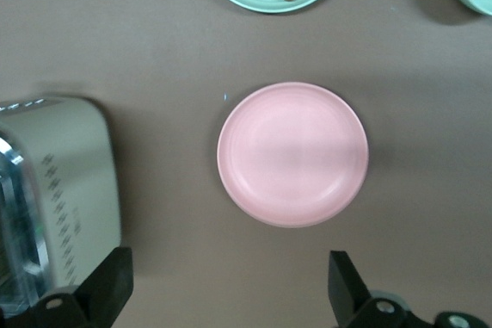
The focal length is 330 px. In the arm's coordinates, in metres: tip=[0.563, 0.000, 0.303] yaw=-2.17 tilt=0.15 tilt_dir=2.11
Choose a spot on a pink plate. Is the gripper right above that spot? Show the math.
Pink plate: at (292, 154)
Where the gripper would land: (258, 138)
Offset right in the picture ≈ 0.048 m
Offset up in the picture ≈ -0.024 m
Picture right, in the arm's axes = (cos(yaw), sin(yaw)) = (cos(-2.17), sin(-2.17)) = (-0.564, -0.826)
Picture up, in the arm's axes = (-sin(yaw), cos(yaw)) = (0.826, -0.564)
Move = offset right × picture right + offset up × picture up = 0.048 × (-0.564, -0.826) + (-0.024) × (0.826, -0.564) = (-0.047, -0.026) m
New position = tip + move = (0.563, 0.000) + (-0.047, -0.026) = (0.516, -0.026) m
Distance to move = √((-0.047)² + (-0.026)²) = 0.054 m
Lined up (within 0.02 m)? 0.054 ≥ 0.02, so no
